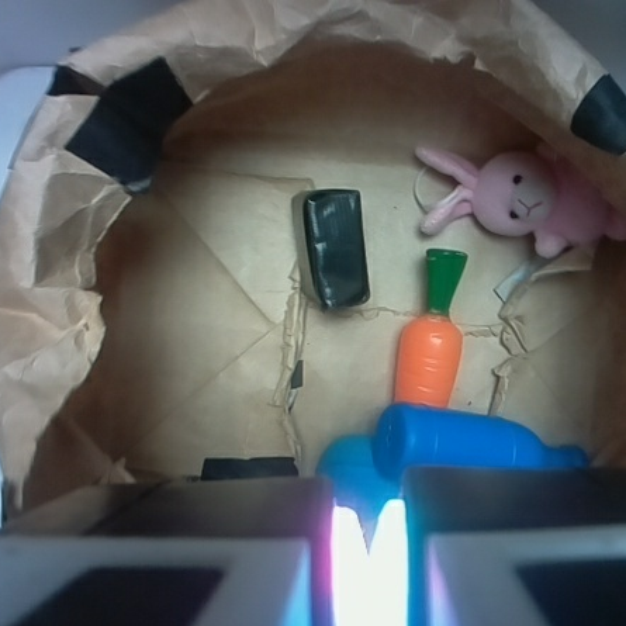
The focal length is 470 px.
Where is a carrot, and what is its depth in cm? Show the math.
Location: (424, 352)
Opposite edges: (408, 323), (461, 332)
Apparent size = √((461 - 408)² + (332 - 323)²) = 54 px
Real size ≈ 2.6 cm
Depth = focal length · real size / apparent size = 470 · 2.6 / 54 = 22.6 cm
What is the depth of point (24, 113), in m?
0.22
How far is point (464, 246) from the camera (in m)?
0.24
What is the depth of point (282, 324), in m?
0.23
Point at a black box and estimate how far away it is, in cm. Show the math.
Location: (335, 249)
Opposite edges: (329, 189), (341, 309)
Apparent size = √((341 - 329)² + (309 - 189)²) = 121 px
Real size ≈ 5.4 cm
Depth = focal length · real size / apparent size = 470 · 5.4 / 121 = 21.0 cm
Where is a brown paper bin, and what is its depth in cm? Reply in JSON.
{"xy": [35, 255], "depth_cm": 12.2}
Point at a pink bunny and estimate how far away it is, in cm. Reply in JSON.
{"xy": [522, 196], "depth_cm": 21.3}
